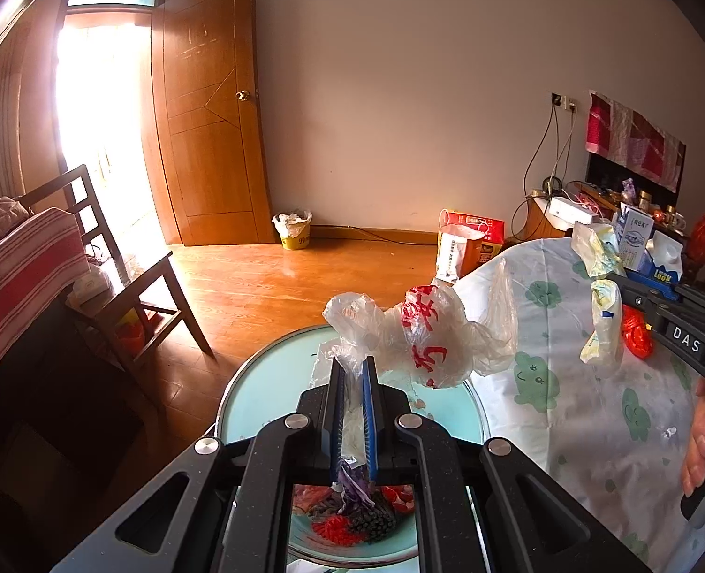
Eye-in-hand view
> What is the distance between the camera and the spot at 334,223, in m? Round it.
1.8m
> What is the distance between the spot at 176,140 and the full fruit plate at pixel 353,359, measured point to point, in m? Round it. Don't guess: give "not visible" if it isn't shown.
not visible
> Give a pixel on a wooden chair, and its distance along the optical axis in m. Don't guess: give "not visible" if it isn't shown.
132,268, 0.8m
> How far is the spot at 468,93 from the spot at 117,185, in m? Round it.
3.4m
